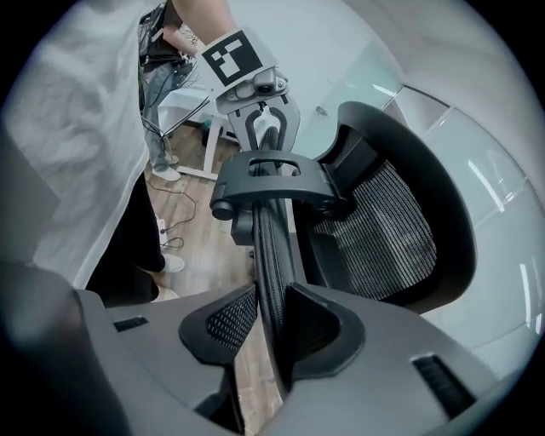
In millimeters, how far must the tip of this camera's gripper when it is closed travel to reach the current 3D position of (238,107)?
213

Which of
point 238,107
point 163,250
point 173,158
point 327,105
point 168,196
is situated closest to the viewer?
point 238,107

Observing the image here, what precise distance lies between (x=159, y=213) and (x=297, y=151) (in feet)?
6.341

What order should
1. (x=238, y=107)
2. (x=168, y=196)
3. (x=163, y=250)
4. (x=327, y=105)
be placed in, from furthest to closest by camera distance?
(x=327, y=105)
(x=168, y=196)
(x=163, y=250)
(x=238, y=107)

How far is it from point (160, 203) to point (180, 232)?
0.293m

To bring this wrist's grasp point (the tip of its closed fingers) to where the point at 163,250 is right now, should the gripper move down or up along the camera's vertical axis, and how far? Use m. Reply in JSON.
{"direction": "down", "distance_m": 0.157}

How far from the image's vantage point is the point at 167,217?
2.484 ft

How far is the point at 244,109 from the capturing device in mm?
147

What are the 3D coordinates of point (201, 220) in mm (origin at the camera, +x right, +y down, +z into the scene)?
(-527, 19, 875)

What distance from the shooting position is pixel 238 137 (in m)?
0.172

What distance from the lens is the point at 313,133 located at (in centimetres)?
162.5

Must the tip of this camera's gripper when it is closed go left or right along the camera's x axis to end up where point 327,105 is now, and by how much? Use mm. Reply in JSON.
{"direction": "right", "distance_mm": 717}

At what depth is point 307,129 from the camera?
1.572 m

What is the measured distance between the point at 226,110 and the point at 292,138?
103 mm

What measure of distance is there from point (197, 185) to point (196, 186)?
25 millimetres

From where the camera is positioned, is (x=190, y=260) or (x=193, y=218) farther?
(x=193, y=218)

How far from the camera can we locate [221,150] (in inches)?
54.84

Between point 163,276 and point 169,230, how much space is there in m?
0.303

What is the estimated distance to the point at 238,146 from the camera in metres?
1.595

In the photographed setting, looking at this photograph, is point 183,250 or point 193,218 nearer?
point 183,250

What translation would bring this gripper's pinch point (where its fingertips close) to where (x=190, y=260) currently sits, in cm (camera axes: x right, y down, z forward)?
(-52.0, 21.9, 61.1)

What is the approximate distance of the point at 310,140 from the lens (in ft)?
5.632

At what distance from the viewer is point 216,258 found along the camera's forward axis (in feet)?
2.631

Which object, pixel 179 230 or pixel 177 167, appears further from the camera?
pixel 177 167

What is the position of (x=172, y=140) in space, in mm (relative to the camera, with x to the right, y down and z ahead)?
(-1149, -889, 1114)

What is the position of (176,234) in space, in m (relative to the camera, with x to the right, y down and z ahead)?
(-0.645, 0.114, 0.741)

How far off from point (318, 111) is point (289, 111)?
1.839 meters
